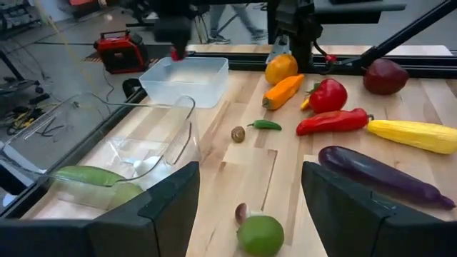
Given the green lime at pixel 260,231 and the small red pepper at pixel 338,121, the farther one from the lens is the small red pepper.
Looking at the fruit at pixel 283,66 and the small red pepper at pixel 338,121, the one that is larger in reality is the small red pepper.
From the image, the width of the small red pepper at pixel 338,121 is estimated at 3.5 cm.
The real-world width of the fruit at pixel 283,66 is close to 5.5 cm.
